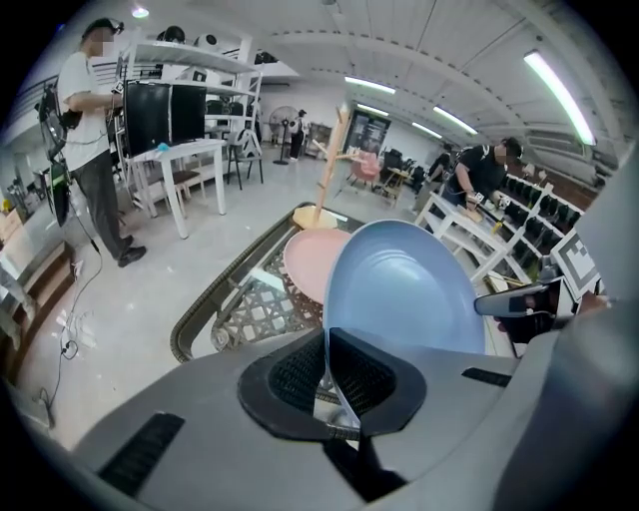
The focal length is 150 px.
1. What's the depth of point [460, 241] in this frame?
Roughly 44.6 inches.
2. Report the depth value at point [398, 209].
It's roughly 122.5 inches from the lens.
3. How far into the scene is point [424, 272], counting from the camera?
Approximately 7.4 inches.
4. Is point [450, 207] or is point [287, 275] the farther one from the camera?
It would be point [450, 207].
5. What's the distance to point [406, 126] from the camera position?
I'd estimate 164.3 inches.
6. What is the true 3D distance from point [406, 126] to point [287, 275]?
Straight line: 271.2 inches.
